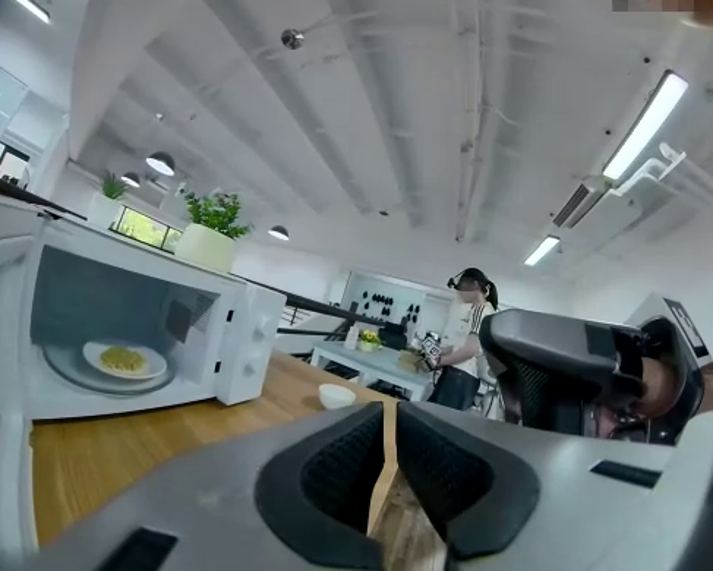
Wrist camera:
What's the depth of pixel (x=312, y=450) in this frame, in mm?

64 mm.

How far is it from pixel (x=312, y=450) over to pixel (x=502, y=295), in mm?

5347 mm.

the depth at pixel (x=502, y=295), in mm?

4298 mm.

